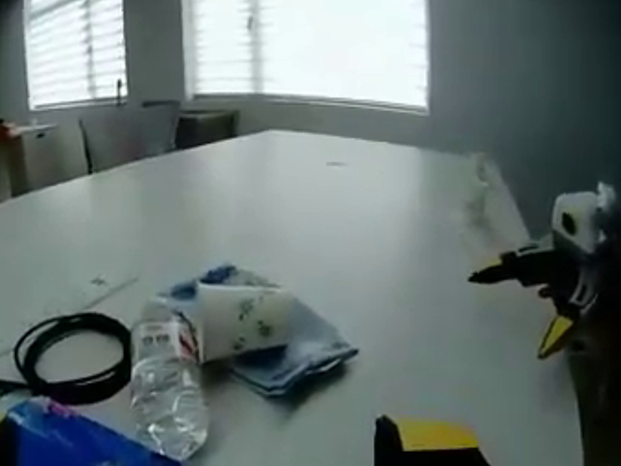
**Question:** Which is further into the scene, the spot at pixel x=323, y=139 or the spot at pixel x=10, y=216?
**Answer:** the spot at pixel x=323, y=139

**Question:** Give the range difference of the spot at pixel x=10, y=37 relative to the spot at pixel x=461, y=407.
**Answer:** approximately 2.88 meters

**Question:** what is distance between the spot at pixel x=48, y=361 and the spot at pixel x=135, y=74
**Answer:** approximately 2.96 meters

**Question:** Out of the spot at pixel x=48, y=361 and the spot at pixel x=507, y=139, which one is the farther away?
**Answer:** the spot at pixel x=507, y=139

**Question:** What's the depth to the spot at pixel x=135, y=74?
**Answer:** approximately 2.68 meters

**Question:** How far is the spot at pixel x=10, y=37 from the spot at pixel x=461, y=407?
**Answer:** approximately 5.28 meters

